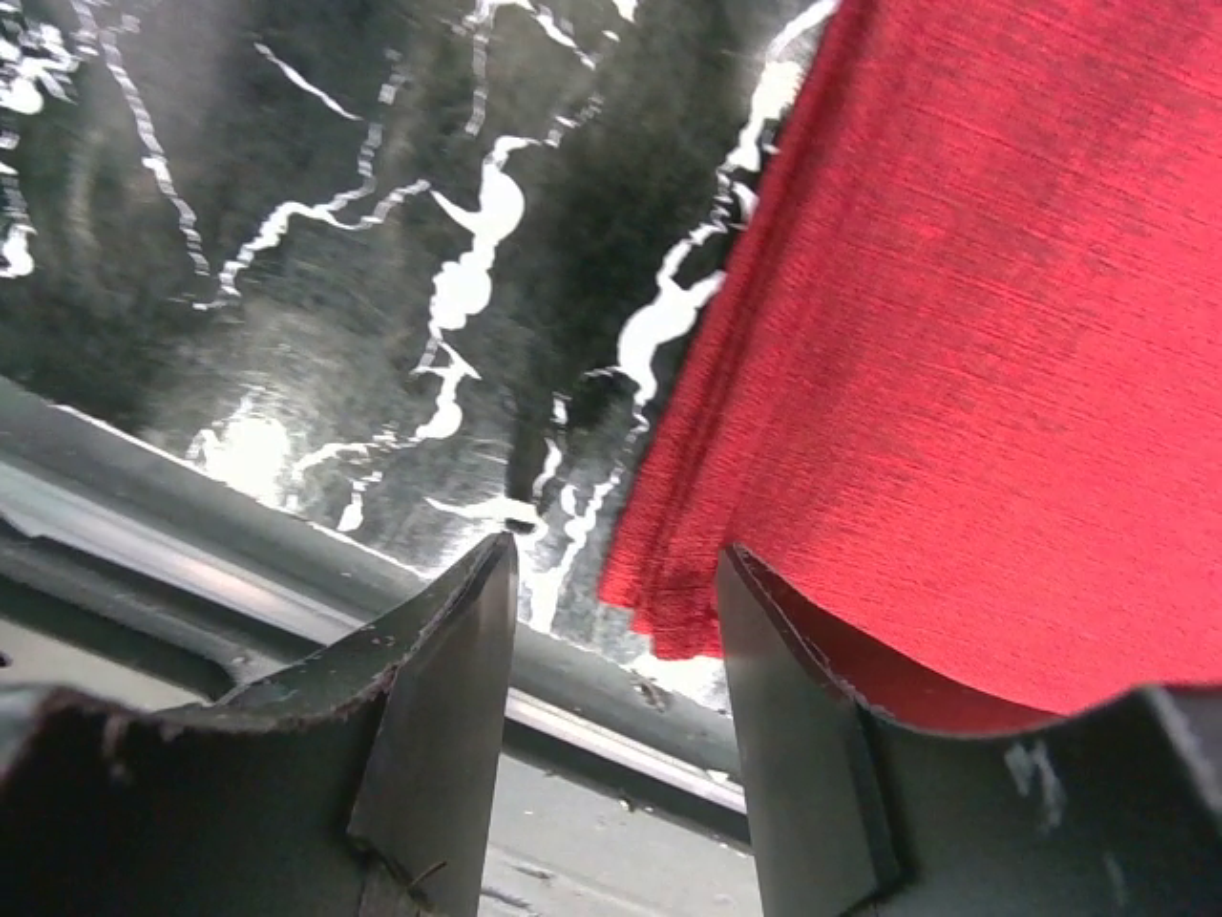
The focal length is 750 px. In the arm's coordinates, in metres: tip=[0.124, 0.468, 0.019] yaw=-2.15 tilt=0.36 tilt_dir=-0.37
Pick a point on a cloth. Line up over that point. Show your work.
Cloth: pixel (948, 400)
Where the gripper would land: (612, 544)
Error right in the image ≈ 0.061 m
Error up in the image ≈ 0.034 m
Image right, in the arm's axes = (cos(yaw), sin(yaw)) = (cos(-2.15), sin(-2.15)) = (-0.547, -0.837)
Image up, in the arm's axes = (-sin(yaw), cos(yaw)) = (0.837, -0.547)
Move = error right × image right + error up × image up = 0.061 × (-0.547, -0.837) + 0.034 × (0.837, -0.547) = (-0.005, -0.070) m
Target = tip + move = (0.124, 0.468) + (-0.005, -0.070) = (0.119, 0.398) m
Length of the move = √((-0.005)² + (-0.070)²) = 0.070 m
Lined up before the move (within 0.02 m)? 0.070 ≥ 0.02, so no
